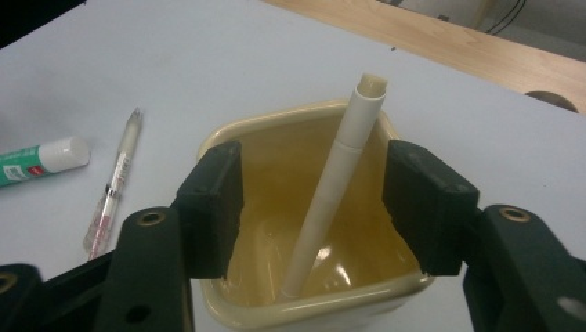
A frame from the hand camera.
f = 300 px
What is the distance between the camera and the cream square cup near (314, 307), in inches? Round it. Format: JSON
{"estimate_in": 4}
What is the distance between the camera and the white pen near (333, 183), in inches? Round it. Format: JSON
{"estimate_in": 5}
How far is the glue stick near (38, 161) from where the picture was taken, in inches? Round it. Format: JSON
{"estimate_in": 9}
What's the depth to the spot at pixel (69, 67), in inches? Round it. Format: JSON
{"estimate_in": 13}
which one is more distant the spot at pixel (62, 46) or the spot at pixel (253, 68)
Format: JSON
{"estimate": "spot at pixel (62, 46)"}
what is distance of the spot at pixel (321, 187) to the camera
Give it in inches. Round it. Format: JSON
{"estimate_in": 5}
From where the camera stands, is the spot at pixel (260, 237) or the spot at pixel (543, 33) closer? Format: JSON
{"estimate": "spot at pixel (260, 237)"}
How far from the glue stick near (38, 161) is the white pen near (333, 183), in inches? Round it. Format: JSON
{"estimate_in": 10}
